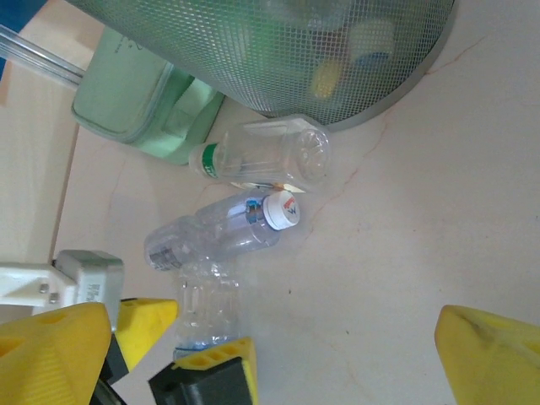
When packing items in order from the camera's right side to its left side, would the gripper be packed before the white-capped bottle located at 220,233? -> yes
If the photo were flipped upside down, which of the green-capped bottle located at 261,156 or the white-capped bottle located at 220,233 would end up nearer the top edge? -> the white-capped bottle
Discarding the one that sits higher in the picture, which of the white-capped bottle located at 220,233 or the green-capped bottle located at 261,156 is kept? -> the white-capped bottle
